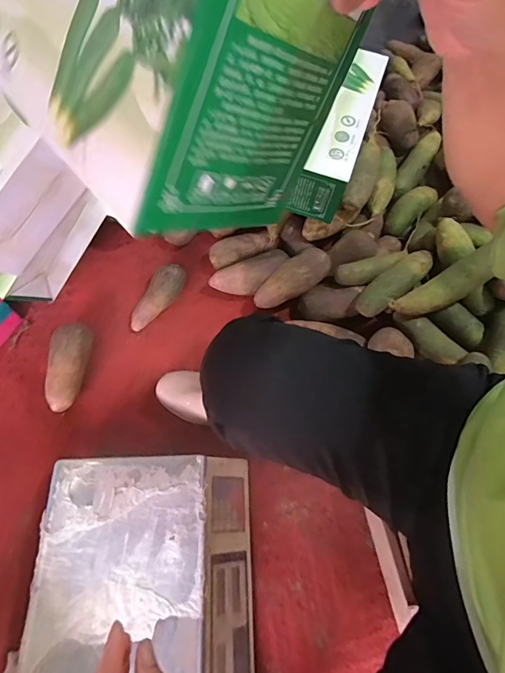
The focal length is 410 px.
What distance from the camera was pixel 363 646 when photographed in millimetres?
702

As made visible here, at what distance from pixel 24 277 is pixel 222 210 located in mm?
575

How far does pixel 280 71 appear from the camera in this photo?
202 millimetres

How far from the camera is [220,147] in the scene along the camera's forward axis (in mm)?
222

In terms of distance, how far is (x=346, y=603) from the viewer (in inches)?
28.42

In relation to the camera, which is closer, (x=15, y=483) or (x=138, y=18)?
(x=138, y=18)

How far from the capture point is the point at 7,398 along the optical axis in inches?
31.06

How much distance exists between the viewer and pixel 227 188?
0.826ft

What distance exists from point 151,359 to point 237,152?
64.6 centimetres

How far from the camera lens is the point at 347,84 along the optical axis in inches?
29.91

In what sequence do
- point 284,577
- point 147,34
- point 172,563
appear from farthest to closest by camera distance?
point 284,577, point 172,563, point 147,34

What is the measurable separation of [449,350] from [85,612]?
2.226ft

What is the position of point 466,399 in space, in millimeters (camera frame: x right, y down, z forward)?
(210, 57, 422)

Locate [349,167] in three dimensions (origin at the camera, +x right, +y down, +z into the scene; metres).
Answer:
(0.175, -0.309, 0.705)

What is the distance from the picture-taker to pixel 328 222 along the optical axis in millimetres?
830

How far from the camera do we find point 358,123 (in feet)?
2.411

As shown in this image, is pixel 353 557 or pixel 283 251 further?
pixel 283 251

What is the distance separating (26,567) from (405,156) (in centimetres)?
110.0

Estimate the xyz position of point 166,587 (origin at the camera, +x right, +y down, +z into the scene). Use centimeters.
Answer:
(-11.9, 33.2, 62.4)

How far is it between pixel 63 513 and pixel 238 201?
57.3cm

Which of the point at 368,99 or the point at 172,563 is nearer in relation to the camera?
the point at 172,563

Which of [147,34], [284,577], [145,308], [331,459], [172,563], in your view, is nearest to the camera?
[147,34]

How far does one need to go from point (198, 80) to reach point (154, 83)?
27 mm
